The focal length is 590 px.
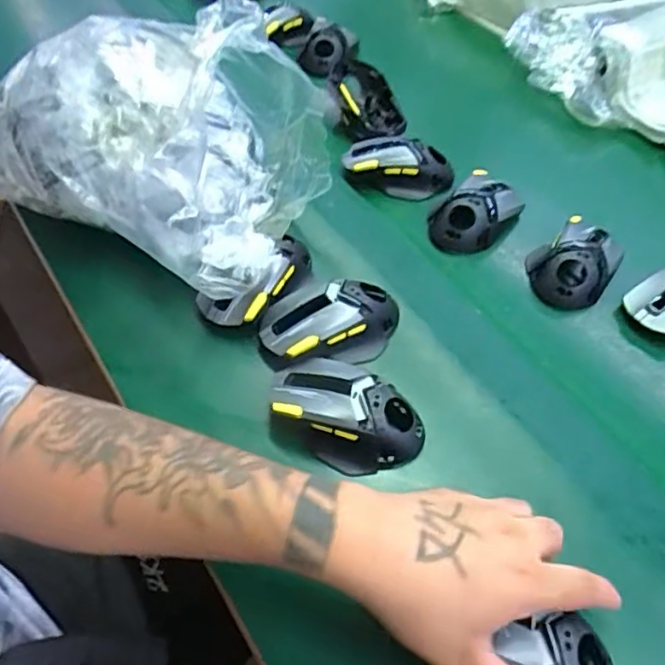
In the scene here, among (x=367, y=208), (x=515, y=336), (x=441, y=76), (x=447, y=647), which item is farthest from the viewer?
(x=441, y=76)

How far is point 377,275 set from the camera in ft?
1.71

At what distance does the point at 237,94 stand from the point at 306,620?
1.443 feet

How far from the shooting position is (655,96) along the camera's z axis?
69.6cm

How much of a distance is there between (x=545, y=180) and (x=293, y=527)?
0.62m

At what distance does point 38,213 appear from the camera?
543 mm

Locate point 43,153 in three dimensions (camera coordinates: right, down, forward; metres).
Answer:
(-0.231, -0.143, 0.474)

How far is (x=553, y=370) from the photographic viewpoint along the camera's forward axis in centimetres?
49.2

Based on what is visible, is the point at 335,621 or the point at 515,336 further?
the point at 515,336

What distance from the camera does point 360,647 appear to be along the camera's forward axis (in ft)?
1.22

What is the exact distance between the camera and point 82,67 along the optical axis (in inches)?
20.12

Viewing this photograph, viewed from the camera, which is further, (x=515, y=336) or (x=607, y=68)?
(x=607, y=68)

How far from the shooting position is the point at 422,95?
992 millimetres

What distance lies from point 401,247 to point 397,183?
80 mm

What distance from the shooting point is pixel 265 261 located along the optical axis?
0.48 metres

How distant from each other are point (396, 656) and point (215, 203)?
37.5 centimetres

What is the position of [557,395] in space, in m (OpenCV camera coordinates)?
(0.184, 0.051, 0.476)

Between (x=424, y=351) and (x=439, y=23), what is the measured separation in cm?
57.5

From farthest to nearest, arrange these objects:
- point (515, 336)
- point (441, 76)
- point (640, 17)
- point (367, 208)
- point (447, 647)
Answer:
point (441, 76), point (640, 17), point (367, 208), point (515, 336), point (447, 647)

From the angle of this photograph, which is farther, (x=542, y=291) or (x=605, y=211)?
(x=605, y=211)

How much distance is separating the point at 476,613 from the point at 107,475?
8.26 inches

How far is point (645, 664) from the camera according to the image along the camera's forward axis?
0.36 metres

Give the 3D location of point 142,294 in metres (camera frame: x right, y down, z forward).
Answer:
(-0.169, -0.034, 0.524)
